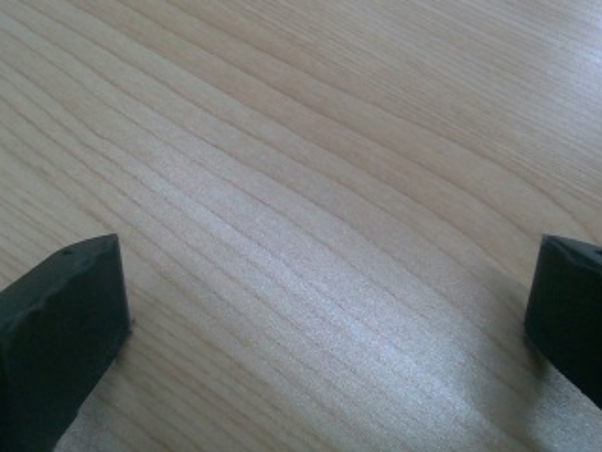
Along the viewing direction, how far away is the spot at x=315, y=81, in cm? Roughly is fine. It's about 13 cm away.
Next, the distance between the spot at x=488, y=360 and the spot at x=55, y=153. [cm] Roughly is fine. Roughly 13 cm.
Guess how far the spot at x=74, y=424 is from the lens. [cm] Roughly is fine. Estimated at 9 cm.
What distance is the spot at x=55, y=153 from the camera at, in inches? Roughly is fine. Approximately 5 in.
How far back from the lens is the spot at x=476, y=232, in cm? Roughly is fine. About 11 cm.
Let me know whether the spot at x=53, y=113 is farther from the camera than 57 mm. Yes
